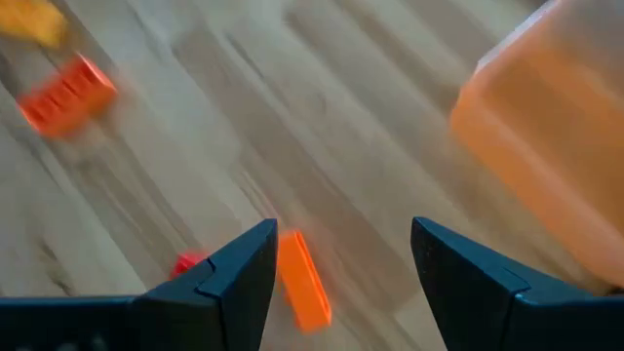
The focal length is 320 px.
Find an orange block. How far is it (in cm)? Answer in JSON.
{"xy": [295, 264], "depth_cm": 21.7}
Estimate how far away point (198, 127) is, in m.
0.265
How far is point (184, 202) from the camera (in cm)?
25.6
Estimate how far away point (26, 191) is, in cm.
26.4
